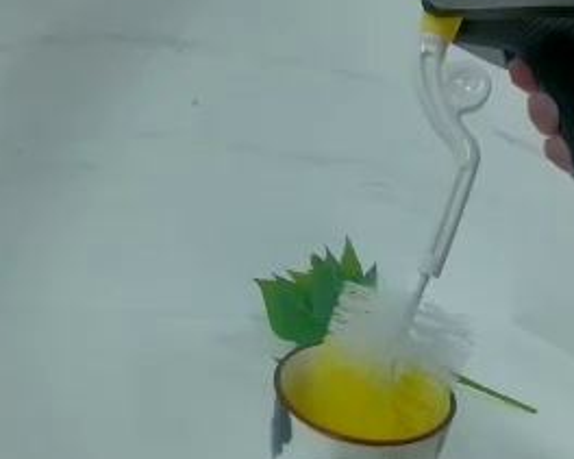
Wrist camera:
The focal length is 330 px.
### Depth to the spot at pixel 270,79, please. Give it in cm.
39.1 centimeters, roughly.

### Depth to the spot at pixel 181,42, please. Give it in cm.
37.1 centimeters, roughly.

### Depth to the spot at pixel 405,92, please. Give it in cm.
41.4 centimeters, roughly.

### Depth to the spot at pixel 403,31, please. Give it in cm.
40.2 centimeters, roughly.

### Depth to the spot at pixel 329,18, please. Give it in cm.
38.8 centimeters, roughly.

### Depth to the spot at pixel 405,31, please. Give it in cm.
40.2 centimeters, roughly.

